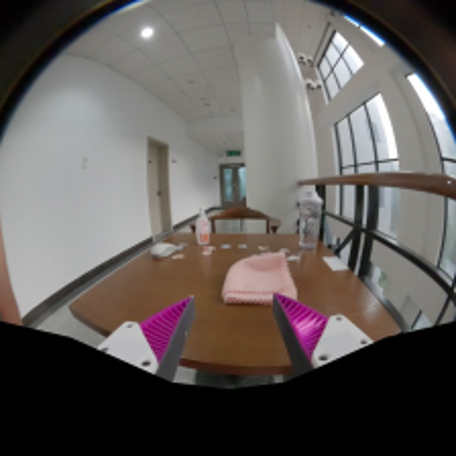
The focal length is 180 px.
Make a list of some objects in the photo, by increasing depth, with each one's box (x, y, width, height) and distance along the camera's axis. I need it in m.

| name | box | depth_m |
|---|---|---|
| pink towel | [222, 252, 75, 53] | 0.385 |
| white paper card | [324, 256, 24, 15] | 0.457 |
| clear plastic bottle | [299, 189, 23, 61] | 0.542 |
| white computer mouse | [151, 242, 28, 17] | 0.565 |
| clear plastic bottle | [195, 208, 15, 36] | 0.672 |
| wooden chair | [189, 208, 92, 26] | 1.067 |

